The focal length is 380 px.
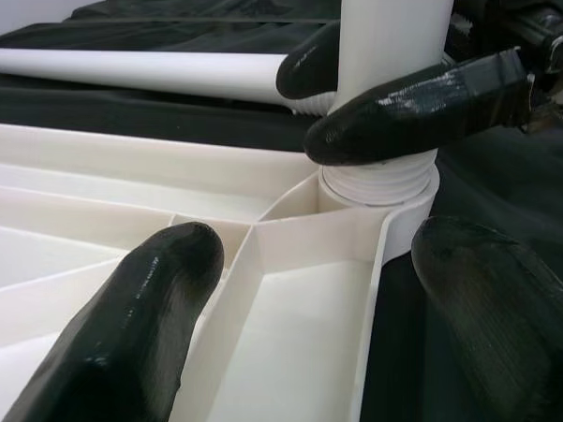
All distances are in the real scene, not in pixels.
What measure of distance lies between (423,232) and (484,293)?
0.028 metres

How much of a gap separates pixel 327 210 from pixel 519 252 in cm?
10.8

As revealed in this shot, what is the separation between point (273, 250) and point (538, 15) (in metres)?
0.128

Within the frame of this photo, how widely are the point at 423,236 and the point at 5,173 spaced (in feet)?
0.902

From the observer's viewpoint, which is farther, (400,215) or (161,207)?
(161,207)

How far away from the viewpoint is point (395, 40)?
12.5 centimetres

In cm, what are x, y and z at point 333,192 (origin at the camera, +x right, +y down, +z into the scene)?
(2.3, -0.8, 17.0)

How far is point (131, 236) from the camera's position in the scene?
19.0cm

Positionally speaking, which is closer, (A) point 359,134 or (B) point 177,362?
(B) point 177,362

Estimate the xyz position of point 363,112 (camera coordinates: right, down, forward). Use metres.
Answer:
(0.027, -0.032, 0.125)

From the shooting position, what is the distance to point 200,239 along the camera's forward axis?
0.300 feet

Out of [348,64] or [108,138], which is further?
[108,138]

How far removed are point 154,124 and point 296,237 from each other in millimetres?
186

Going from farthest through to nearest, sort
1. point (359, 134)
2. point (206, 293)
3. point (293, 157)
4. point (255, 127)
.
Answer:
1. point (255, 127)
2. point (293, 157)
3. point (359, 134)
4. point (206, 293)

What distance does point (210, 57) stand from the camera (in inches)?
12.37

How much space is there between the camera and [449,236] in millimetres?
87

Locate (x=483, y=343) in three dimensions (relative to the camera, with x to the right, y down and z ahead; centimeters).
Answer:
(3.8, 2.5, 7.1)

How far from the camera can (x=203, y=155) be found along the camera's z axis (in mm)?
212

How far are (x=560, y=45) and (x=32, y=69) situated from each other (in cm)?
43.0

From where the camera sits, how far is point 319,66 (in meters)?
0.194

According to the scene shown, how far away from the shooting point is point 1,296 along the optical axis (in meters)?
0.151

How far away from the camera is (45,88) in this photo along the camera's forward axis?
370 millimetres

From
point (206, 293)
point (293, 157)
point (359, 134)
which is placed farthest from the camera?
point (293, 157)
